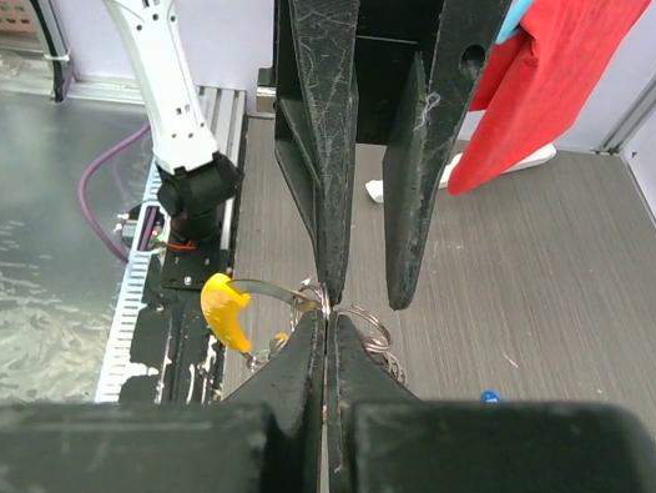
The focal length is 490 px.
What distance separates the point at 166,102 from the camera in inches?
20.05

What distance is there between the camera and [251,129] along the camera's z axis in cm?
83.2

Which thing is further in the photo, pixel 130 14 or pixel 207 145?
pixel 207 145

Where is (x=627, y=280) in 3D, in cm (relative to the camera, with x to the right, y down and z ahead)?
(46.9, 5.3, 75.2)

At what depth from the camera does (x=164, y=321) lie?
23.84 inches

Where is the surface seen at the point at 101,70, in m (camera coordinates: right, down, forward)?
(-0.376, -0.292, 0.824)

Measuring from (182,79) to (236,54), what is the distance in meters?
0.34

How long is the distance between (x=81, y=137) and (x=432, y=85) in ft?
2.46

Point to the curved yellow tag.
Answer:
[226, 311]

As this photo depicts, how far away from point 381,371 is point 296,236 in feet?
2.04

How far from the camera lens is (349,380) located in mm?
90

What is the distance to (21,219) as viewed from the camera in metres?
0.66

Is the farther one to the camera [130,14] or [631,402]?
[631,402]

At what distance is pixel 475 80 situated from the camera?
0.15 m

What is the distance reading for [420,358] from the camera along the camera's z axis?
24.65 inches

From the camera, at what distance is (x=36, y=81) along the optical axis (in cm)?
81.9

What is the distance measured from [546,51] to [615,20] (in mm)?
169

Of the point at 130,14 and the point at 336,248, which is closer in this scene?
the point at 336,248
